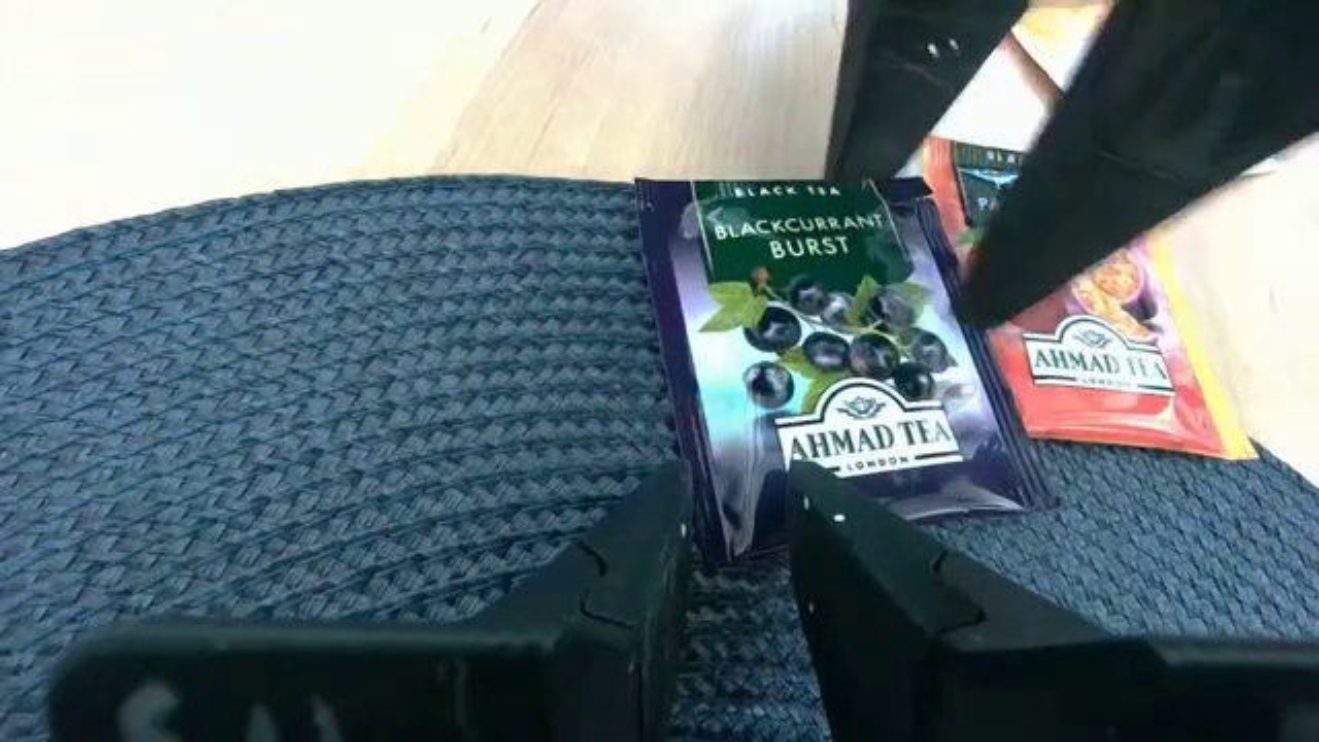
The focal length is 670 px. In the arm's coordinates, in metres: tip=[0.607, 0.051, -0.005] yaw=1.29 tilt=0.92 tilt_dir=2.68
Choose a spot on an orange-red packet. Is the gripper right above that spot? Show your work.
Orange-red packet: pixel (1083, 339)
Where the gripper would land: (725, 495)
Offset right in the picture ≈ 0.079 m
Offset up in the picture ≈ 0.039 m
Picture right, in the arm's axes = (cos(yaw), sin(yaw)) = (cos(1.29), sin(1.29)) = (0.277, 0.961)
Picture up, in the arm's axes = (-sin(yaw), cos(yaw)) = (-0.961, 0.277)
Move = offset right × picture right + offset up × picture up = 0.079 × (0.277, 0.961) + 0.039 × (-0.961, 0.277) = (-0.016, 0.087) m
Goal = tip + move = (0.607, 0.051) + (-0.016, 0.087) = (0.591, 0.138) m
Length of the move = √((-0.016)² + 0.087²) = 0.088 m
Lined up (within 0.02 m)? 0.088 ≥ 0.02, so no
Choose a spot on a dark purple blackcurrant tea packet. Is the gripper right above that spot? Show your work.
Dark purple blackcurrant tea packet: pixel (827, 339)
Where the gripper would land: (725, 495)
Offset right in the picture ≈ 0.020 m
Offset up in the picture ≈ 0.032 m
Picture right, in the arm's axes = (cos(yaw), sin(yaw)) = (cos(1.29), sin(1.29)) = (0.277, 0.961)
Picture up, in the arm's axes = (-sin(yaw), cos(yaw)) = (-0.961, 0.277)
Move = offset right × picture right + offset up × picture up = 0.020 × (0.277, 0.961) + 0.032 × (-0.961, 0.277) = (-0.025, 0.028) m
Goal = tip + move = (0.607, 0.051) + (-0.025, 0.028) = (0.582, 0.079) m
Length of the move = √((-0.025)² + 0.028²) = 0.038 m
Lined up (within 0.02 m)? 0.038 ≥ 0.02, so no
